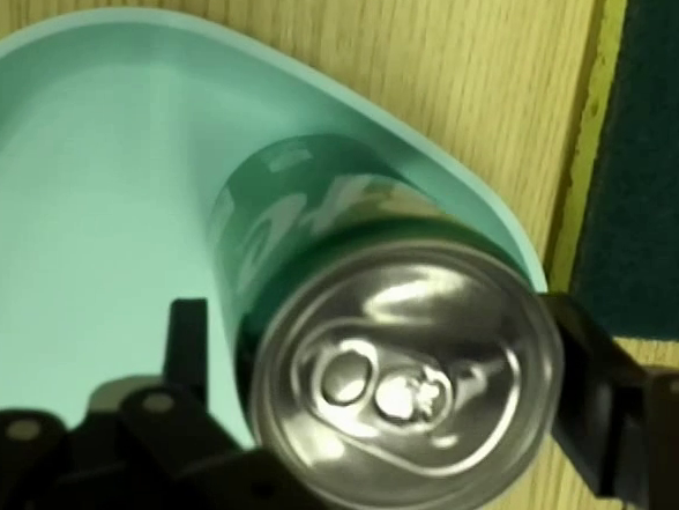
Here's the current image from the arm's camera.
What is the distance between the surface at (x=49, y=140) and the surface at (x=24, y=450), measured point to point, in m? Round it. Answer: ~0.14 m
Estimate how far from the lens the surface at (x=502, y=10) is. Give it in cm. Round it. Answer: It's about 24 cm away.
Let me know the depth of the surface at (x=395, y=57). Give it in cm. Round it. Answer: Approximately 24 cm.
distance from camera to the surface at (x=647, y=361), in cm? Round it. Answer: 28 cm, roughly.
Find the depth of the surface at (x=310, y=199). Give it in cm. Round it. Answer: Depth: 17 cm.
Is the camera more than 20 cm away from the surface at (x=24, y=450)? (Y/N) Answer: N
